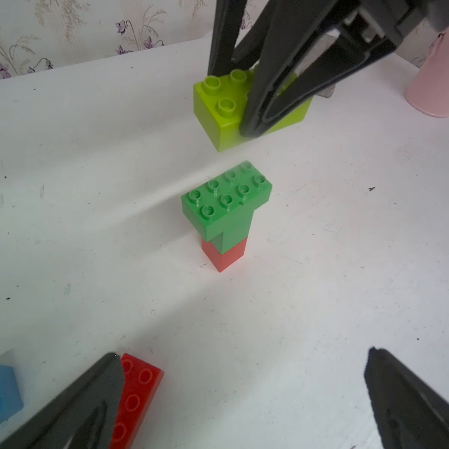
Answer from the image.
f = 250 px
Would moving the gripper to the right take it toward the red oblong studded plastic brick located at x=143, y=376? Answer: No
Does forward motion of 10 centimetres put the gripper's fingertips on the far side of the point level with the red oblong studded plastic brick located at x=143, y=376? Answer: Yes
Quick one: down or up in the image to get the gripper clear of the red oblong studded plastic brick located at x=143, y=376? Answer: Up
